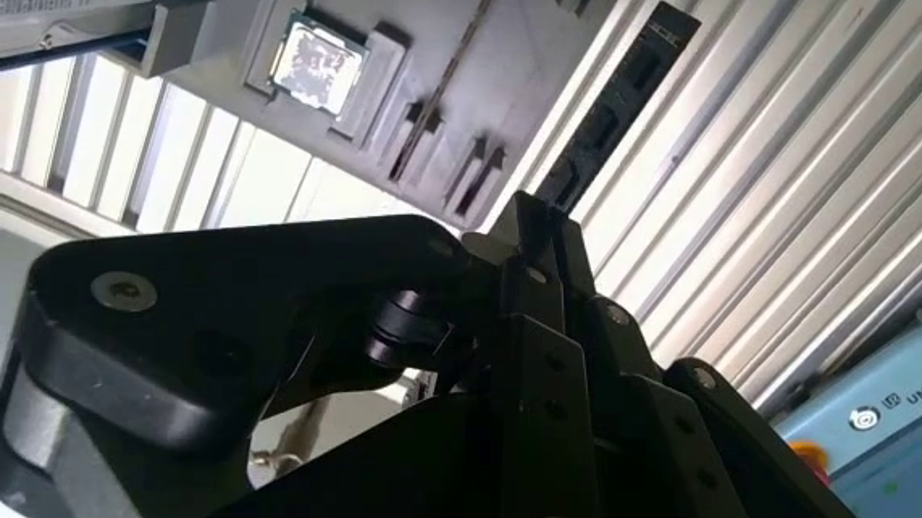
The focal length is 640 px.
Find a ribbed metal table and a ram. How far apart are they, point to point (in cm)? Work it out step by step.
Ribbed metal table: at (840, 162), depth ≈ 32.4 cm
Ram: at (625, 94), depth ≈ 14.2 cm
Gap in the image plane ≈ 14.2 cm
Depth gap = 32.4 - 14.2 = 18.2 cm
Distance = sqrt(gap in the image plane^2 + depth gap^2) = sqrt(14.2^2 + 18.2^2) = 23.1 cm
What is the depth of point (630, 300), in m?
0.37
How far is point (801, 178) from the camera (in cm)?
33.0
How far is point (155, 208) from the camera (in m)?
0.34
